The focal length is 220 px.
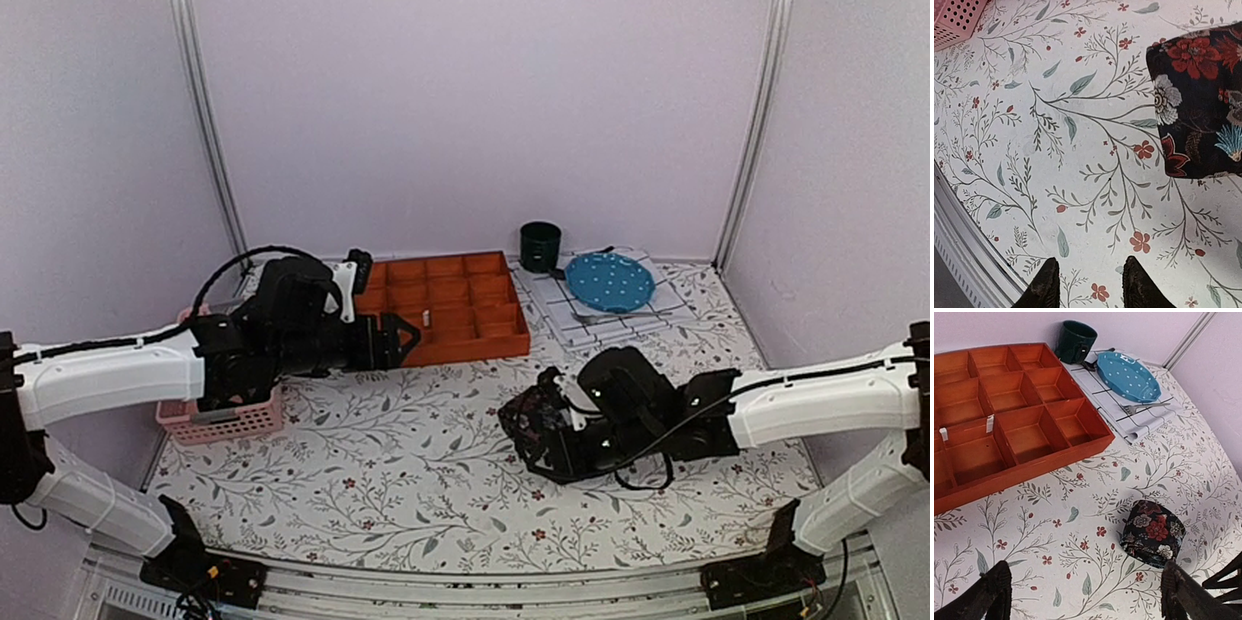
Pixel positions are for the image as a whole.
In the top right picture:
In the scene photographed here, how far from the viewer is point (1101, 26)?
0.20 metres

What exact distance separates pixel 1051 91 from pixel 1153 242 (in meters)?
0.17

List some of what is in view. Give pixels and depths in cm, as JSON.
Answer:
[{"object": "pink basket", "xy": [945, 23], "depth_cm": 27.6}]

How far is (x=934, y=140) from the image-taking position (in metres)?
0.34

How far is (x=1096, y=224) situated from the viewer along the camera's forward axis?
180 mm

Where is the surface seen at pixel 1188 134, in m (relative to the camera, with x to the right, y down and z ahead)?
(0.049, -0.010, 0.100)

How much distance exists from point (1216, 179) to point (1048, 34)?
23.7 cm

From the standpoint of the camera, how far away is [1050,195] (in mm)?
204

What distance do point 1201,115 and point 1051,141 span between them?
0.15 m

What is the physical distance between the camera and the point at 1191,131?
9.9 centimetres

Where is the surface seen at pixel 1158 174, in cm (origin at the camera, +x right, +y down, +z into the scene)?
(5.5, 1.6, 16.3)

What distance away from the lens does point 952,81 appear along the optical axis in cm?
33.5

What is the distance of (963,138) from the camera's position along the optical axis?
0.29 m

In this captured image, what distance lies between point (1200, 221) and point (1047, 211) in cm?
13.7

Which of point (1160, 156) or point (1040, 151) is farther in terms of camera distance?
point (1040, 151)

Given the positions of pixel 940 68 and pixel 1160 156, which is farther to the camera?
pixel 940 68

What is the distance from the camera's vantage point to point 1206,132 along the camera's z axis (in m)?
0.10

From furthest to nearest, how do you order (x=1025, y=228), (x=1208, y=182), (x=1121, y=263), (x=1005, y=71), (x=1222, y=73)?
(x=1005, y=71), (x=1025, y=228), (x=1121, y=263), (x=1208, y=182), (x=1222, y=73)
